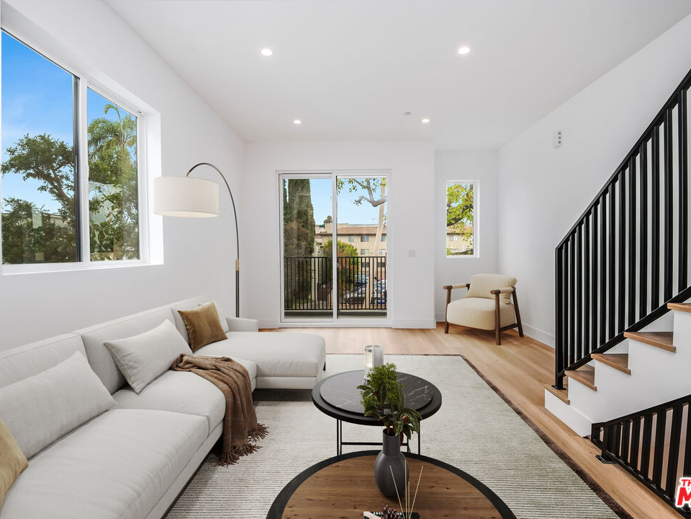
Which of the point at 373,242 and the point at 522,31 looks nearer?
the point at 522,31

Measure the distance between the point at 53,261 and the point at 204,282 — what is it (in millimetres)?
1769

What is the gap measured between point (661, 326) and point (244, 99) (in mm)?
4338

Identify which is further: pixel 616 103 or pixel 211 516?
pixel 616 103

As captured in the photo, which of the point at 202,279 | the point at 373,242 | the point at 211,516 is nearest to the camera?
the point at 211,516

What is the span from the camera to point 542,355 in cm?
399

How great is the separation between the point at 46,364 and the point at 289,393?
5.85ft

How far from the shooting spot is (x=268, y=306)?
218 inches

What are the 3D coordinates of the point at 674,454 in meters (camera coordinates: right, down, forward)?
(1.43, 0.84, 1.55)

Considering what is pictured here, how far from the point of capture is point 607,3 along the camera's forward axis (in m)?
2.41

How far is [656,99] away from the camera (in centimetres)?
286

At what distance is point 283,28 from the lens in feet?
8.75

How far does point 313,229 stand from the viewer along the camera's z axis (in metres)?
5.56

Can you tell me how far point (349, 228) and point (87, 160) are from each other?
358cm

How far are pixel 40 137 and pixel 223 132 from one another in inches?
102

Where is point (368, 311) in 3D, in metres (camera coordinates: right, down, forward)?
(0.37, 0.81, 5.65)

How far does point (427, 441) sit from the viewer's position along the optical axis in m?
2.24

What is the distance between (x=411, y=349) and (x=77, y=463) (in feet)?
11.5

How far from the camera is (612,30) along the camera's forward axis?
2714mm

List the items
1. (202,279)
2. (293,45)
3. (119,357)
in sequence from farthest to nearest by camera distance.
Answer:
(202,279) > (293,45) > (119,357)

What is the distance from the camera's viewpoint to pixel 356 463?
139 cm

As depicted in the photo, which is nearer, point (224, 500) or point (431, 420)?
point (224, 500)

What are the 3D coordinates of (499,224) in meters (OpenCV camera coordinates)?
(2.50, -0.57, 5.81)
